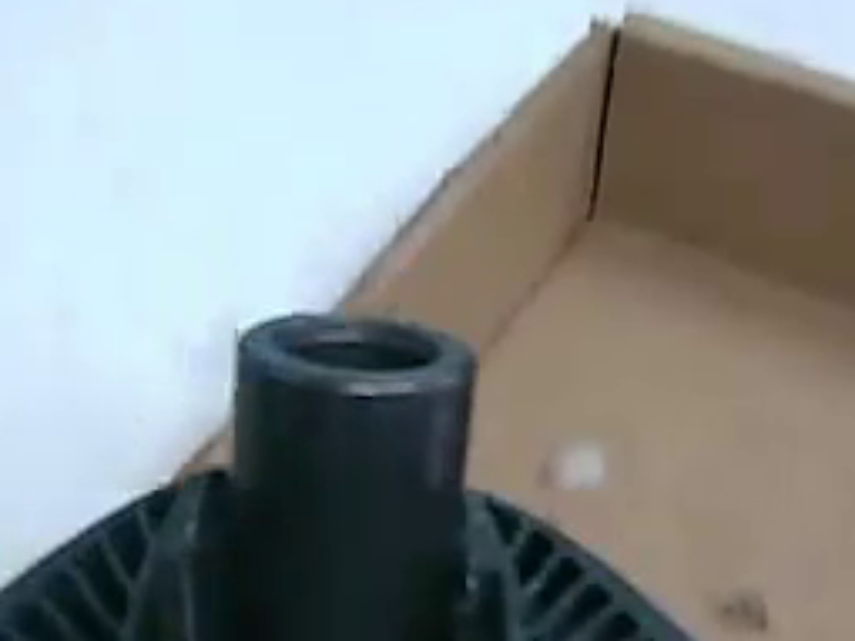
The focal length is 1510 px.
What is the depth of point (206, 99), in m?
0.326
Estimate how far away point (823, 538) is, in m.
0.224
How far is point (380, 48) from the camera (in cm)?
33.4
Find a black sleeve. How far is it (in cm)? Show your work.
Pixel: (347, 538)
Endpoints: (228, 558), (465, 575)
Size in pixels = √((465 - 228)² + (575 - 558)²) = 238 px
Actual size ≈ 1.9 cm
Depth = focal length × actual size / size in pixels = 1510 × 1.9 / 238 = 12.1 cm
